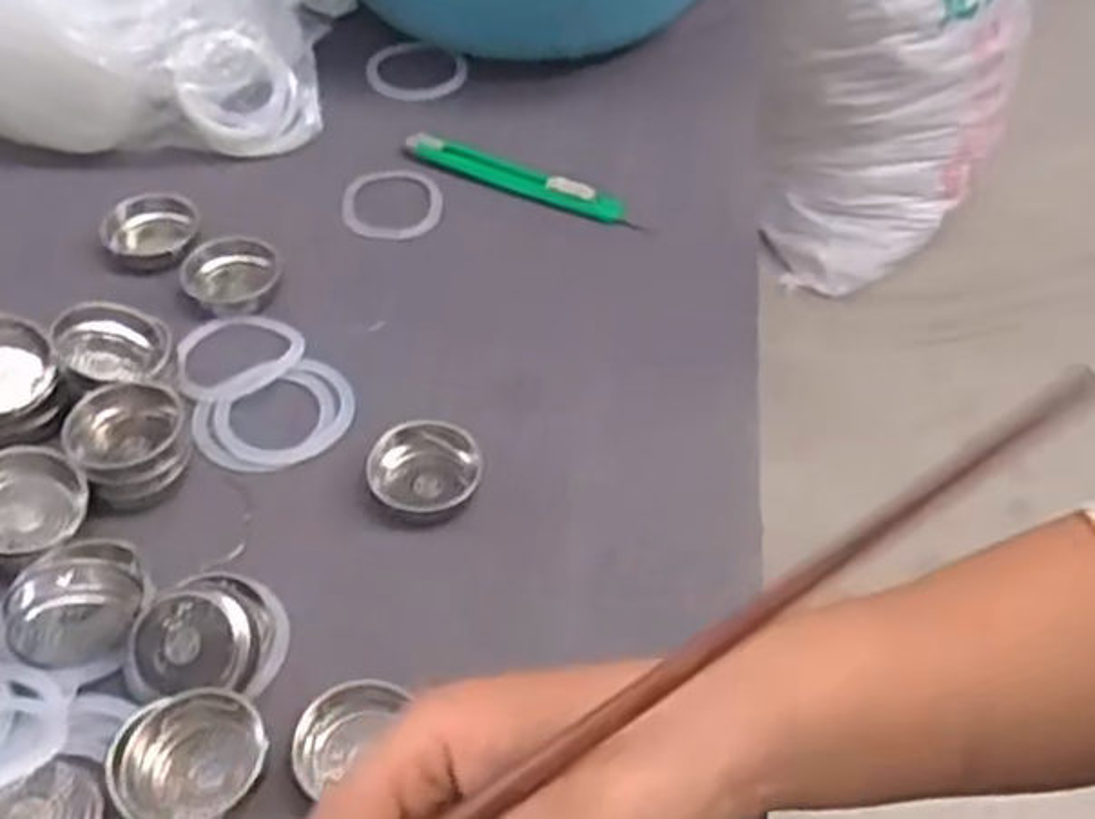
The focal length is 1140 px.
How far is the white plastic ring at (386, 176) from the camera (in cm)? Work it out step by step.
Edges: (341, 205), (443, 205)
Physical size across the line of sight ≈ 5.2 cm
Size in the image = 443 - 341 = 102 px
Distance = focal length · physical size / size in the image = 1140 · 5.2 / 102 = 58.1 cm
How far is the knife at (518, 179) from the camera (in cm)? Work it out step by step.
Edges: (404, 142), (627, 214)
Physical size across the line of sight ≈ 12.2 cm
Size in the image = √((627 - 404)² + (214 - 142)²) = 234 px
Distance = focal length · physical size / size in the image = 1140 · 12.2 / 234 = 59.4 cm
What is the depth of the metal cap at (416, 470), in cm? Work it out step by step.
Edges: (364, 470), (483, 470)
Physical size across the line of sight ≈ 4.8 cm
Size in the image = 483 - 364 = 119 px
Distance = focal length · physical size / size in the image = 1140 · 4.8 / 119 = 46.0 cm
